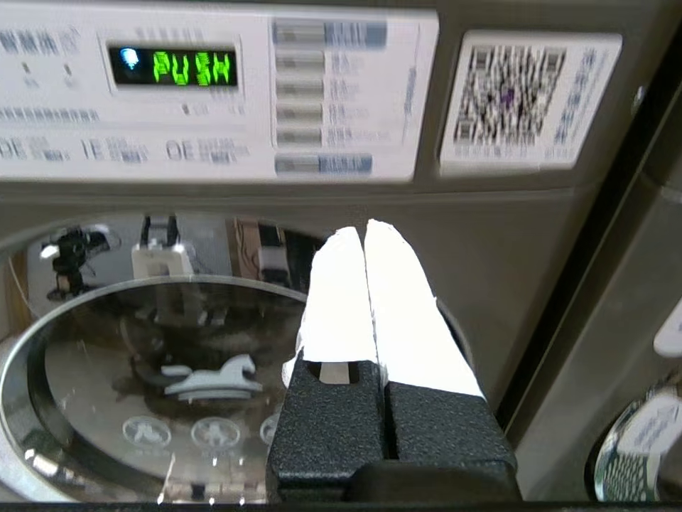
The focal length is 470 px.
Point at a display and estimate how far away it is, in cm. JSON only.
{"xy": [143, 66], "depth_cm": 25.9}
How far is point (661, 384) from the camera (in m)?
0.43
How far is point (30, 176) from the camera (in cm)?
29.8
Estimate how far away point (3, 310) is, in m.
0.37
